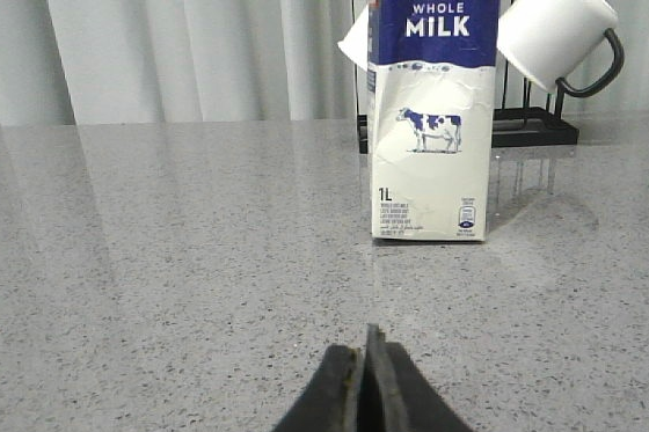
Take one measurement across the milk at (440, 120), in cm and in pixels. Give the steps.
Actual size ≈ 7.3 cm
Endpoints: (369, 120), (491, 120)
Apparent size = 491 − 369 = 122 px
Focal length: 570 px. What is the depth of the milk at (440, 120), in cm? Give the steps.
Depth = focal length × actual size / apparent size = 570 × 7.3 / 122 = 34.1 cm
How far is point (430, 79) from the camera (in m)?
0.328
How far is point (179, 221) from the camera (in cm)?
43.1
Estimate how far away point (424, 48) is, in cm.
32.2
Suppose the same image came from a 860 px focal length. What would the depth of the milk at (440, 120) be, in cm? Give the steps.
Depth = focal length × actual size / apparent size = 860 × 7.3 / 122 = 51.5 cm
